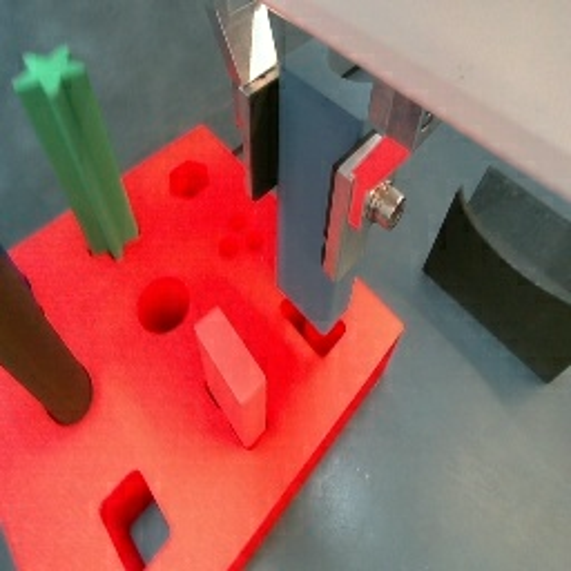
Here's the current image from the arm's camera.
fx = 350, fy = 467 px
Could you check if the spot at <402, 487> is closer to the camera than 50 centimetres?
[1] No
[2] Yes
[2]
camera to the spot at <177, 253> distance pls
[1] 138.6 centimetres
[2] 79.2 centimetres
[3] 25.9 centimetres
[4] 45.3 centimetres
[3]
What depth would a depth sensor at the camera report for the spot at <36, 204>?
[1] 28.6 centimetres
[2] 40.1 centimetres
[1]
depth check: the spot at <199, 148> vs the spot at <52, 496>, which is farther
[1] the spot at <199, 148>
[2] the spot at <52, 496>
[1]
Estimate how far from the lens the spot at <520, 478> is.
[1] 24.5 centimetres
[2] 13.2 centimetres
[1]
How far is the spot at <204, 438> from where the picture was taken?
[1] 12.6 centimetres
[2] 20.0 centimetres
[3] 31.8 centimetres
[2]
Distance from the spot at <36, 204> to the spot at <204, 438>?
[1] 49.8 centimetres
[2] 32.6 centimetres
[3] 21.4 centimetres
[3]
